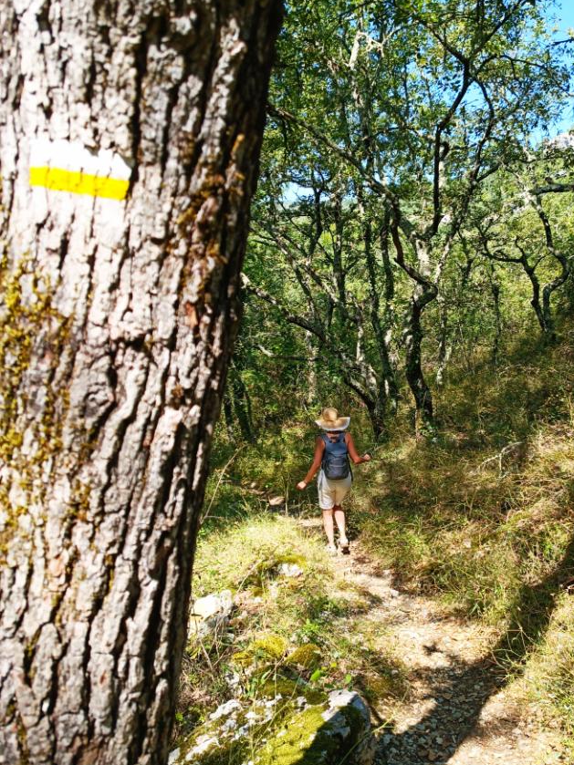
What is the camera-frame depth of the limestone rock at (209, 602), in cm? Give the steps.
Opposite edges: (191, 607), (233, 601)
Real size parallel to the image plane ~ 35.7 cm
Size in the image = sqrt((233 - 191)**2 + (607 - 601)**2) = 42 px
Focal length ~ 500 px
Depth = focal length * real size / size in the image = 500 * 35.7 / 42 = 425.0 cm
